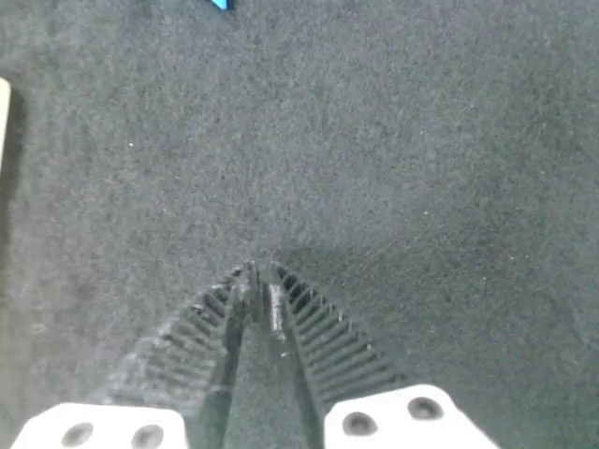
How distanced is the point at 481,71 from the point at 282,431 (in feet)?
0.431

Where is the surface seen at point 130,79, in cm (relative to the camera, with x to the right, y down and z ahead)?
(-5.0, -4.2, 12.9)

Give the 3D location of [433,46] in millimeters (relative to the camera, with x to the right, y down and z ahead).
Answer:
(44, -55, 136)

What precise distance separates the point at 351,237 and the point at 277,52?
0.062m

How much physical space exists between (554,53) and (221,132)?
11.1 centimetres

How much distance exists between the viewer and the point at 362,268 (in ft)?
0.445

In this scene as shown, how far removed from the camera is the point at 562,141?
0.459 ft

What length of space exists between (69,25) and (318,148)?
0.083 m

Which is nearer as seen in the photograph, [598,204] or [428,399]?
[428,399]

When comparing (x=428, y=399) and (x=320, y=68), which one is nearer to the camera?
(x=428, y=399)

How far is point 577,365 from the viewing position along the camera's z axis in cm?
14.2

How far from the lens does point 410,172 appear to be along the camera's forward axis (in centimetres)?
13.6

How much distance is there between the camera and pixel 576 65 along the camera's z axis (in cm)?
14.0

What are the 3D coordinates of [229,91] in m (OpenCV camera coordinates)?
(-0.020, -0.039, 0.132)

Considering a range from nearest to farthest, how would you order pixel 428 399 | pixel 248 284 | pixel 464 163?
pixel 428 399 < pixel 248 284 < pixel 464 163

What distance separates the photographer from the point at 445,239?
138mm

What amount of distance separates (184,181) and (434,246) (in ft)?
0.269

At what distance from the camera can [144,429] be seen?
7.1 centimetres

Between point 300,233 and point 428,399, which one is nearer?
point 428,399

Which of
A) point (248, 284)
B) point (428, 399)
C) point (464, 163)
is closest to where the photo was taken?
point (428, 399)

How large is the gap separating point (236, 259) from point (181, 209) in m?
0.023

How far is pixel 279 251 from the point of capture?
0.134 m

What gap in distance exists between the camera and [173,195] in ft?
0.430
